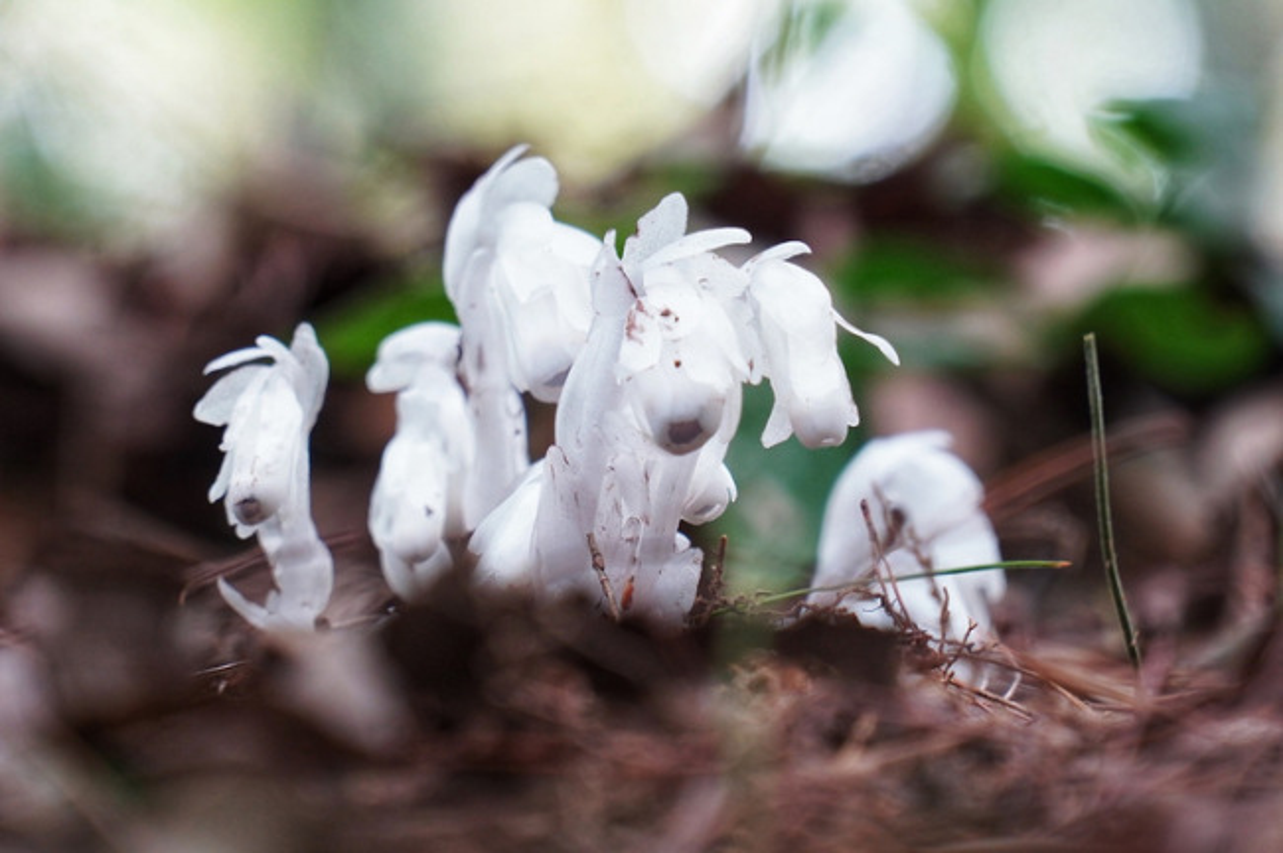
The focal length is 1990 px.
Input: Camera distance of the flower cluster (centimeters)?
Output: Estimated at 30.8 cm.
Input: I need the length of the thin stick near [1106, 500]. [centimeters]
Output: Maybe 5.0 cm.
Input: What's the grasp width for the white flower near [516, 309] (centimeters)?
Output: Just about 2.3 cm.
